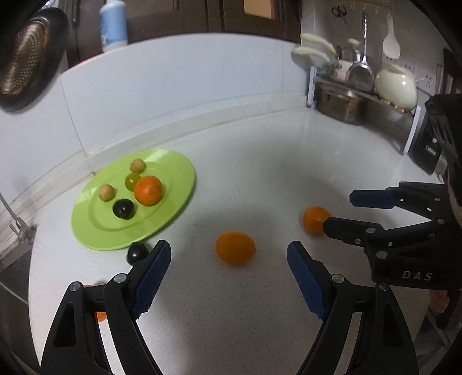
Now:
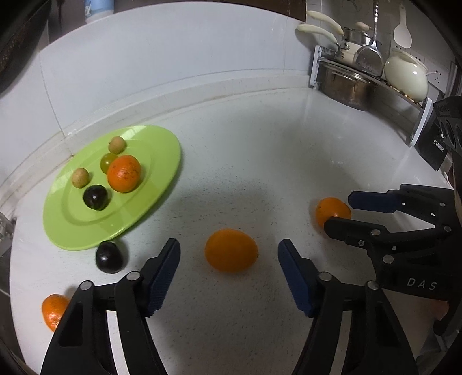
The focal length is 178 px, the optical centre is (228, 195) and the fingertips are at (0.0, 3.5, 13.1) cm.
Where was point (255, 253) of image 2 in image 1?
[253, 248]
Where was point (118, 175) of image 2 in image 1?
[144, 191]
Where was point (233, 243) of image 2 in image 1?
[236, 241]
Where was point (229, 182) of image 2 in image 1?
[235, 197]
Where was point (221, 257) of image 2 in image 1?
[226, 252]
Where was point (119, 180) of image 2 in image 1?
[145, 195]
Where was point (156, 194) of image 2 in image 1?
[175, 207]
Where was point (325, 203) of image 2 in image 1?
[313, 212]
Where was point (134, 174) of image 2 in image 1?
[158, 191]
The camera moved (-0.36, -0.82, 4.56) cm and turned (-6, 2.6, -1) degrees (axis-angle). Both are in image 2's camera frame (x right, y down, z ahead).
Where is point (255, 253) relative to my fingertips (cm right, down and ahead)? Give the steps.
Same point in image 1: (253, 248)
Lens distortion: small
Without the rotation = (253, 248) rotated by (6, -2.6, 1) degrees = (244, 228)
Disparity in y = 228 − 253 = -25 px
Pixels from centre = 228 − 195 = 33 px
Depth = (focal length × move down − pixels from centre × move ahead) / disparity = (178 × (-0.82) − 33 × 4.56) / (-25) = (-145.96 − 150.48) / (-25) = -296.44 / (-25) = 11.9 cm
Right of the camera ≈ 1.8 cm
Down from the camera ≈ 4.0 cm
Offset = (right, down, depth) − fingertips = (1.8, 4.0, 11.9) − (0.0, 3.5, 13.1) = (1.8, 0.5, -1.2) cm
If I closed now, would that point be between the fingertips? yes
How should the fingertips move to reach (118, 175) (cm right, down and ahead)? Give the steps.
Same point in image 1: (144, 191)
Lens distortion: too large to triangulate
Estimated depth ≈ 15.3 cm
Right of the camera ≈ -11.1 cm
Down from the camera ≈ -2.1 cm
Offset = (right, down, depth) − fingertips = (-11.1, -2.1, 15.3) − (0.0, 3.5, 13.1) = (-11.1, -5.6, 2.2) cm
If I closed now, would that point be between the fingertips? no
